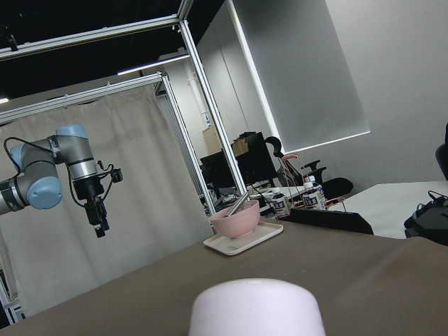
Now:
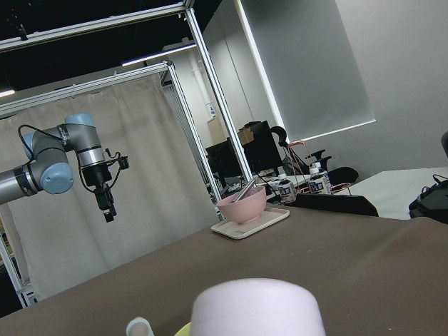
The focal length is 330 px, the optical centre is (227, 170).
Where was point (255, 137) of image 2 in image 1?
[249, 148]
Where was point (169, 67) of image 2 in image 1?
[163, 78]
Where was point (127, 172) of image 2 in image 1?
[120, 184]
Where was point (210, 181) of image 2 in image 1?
[203, 192]
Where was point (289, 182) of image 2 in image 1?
[283, 196]
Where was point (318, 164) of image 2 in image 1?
[312, 178]
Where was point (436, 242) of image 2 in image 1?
[432, 264]
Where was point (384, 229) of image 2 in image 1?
[380, 249]
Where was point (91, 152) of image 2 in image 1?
[83, 164]
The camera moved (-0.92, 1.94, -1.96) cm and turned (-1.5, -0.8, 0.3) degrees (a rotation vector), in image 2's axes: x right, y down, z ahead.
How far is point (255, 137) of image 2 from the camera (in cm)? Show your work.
Match in image 1: (249, 148)
Lens distortion: small
With the camera's turn undone = (249, 148) rotated by (1.5, 0.8, -0.3) degrees = (254, 139)
Disparity in y = 139 - 137 = 2 px, too small to triangulate
Depth by eye ~ 229.6 cm
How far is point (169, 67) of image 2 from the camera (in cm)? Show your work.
Match in image 1: (163, 78)
Lens distortion: small
With the camera's turn undone = (163, 78) rotated by (1.5, 0.8, -0.3) degrees = (167, 69)
Disparity in x = 167 - 169 = -2 px, too small to triangulate
Depth by eye ~ 201.5 cm
